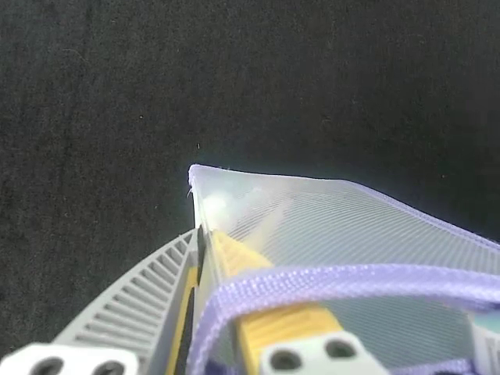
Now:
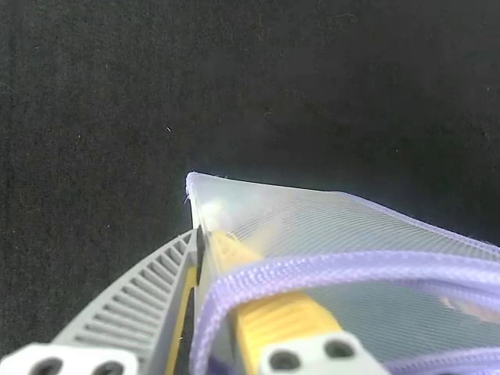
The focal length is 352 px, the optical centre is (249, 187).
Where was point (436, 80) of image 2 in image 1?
out of view
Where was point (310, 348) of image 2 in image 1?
on the gripper
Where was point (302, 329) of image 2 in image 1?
on the gripper
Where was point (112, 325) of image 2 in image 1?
on the gripper
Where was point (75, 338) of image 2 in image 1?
on the gripper
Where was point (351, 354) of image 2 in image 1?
on the gripper
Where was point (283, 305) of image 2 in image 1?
moved
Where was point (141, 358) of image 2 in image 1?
on the gripper
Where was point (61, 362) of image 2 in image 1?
on the gripper
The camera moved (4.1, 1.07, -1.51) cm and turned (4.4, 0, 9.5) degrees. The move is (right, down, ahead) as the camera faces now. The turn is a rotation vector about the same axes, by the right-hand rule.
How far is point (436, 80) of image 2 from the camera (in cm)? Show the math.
In image 1: out of view, so can't triangulate
Estimated depth ≈ 26.1 cm
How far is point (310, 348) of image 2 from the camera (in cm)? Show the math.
In image 1: it moves with the camera, so can't triangulate
Estimated depth ≈ 6.8 cm
